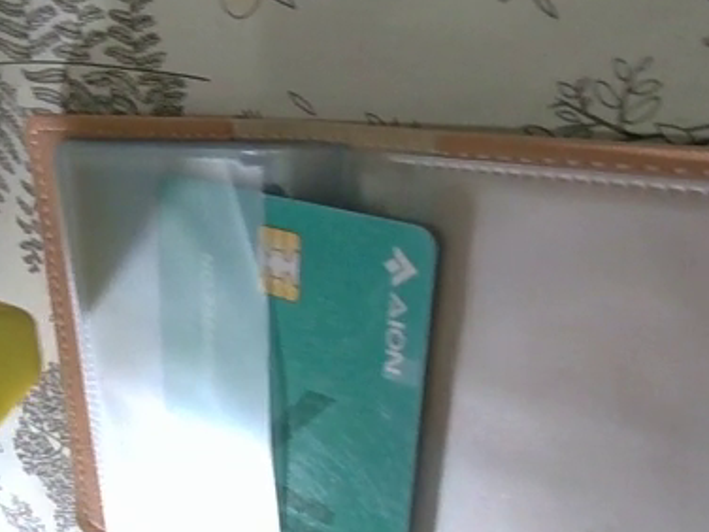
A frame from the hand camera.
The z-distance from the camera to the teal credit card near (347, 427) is 122 mm.
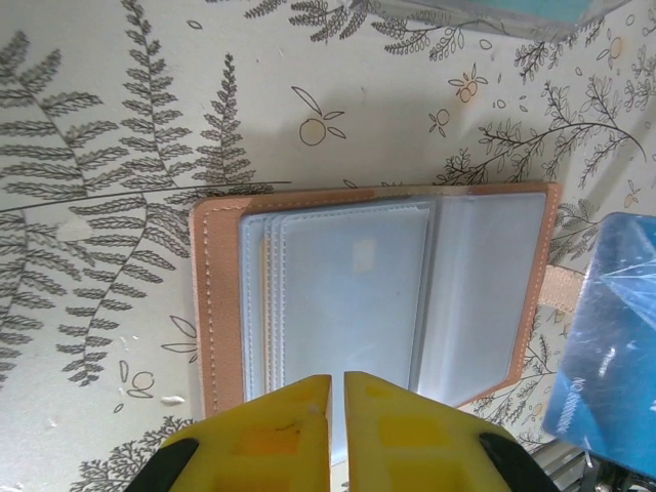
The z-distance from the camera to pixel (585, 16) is 162 mm.
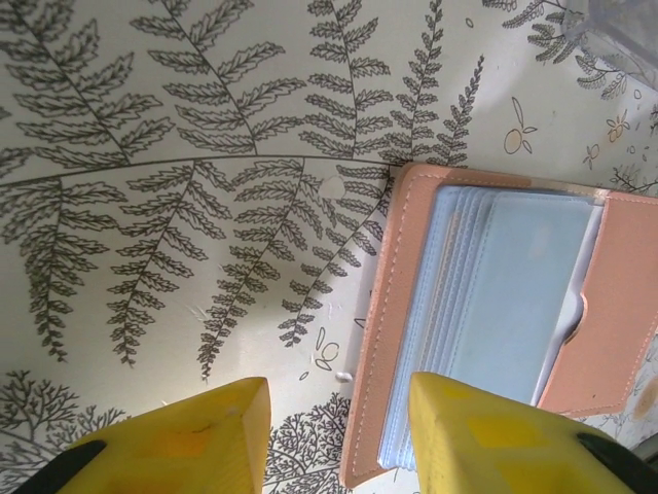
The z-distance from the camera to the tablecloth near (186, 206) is 82 mm.
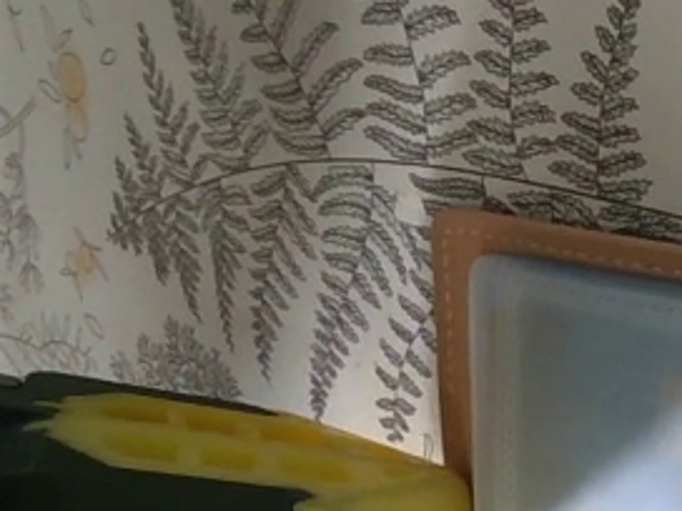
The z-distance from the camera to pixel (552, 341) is 129 mm.
